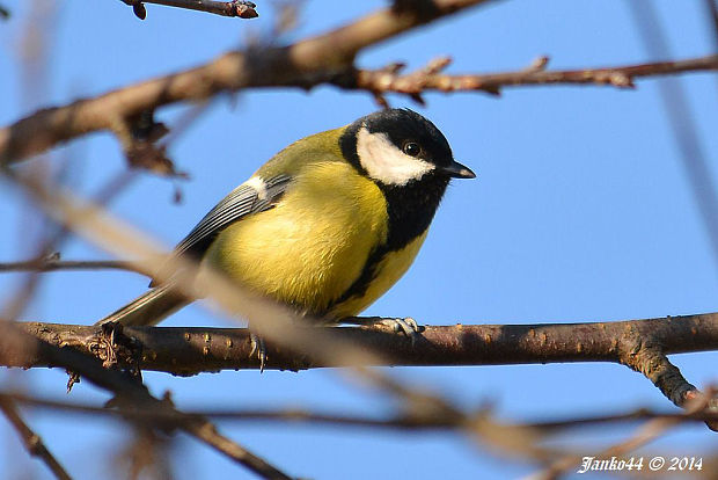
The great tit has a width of 5.2 centimeters.
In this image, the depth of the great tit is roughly 38.1 centimeters.
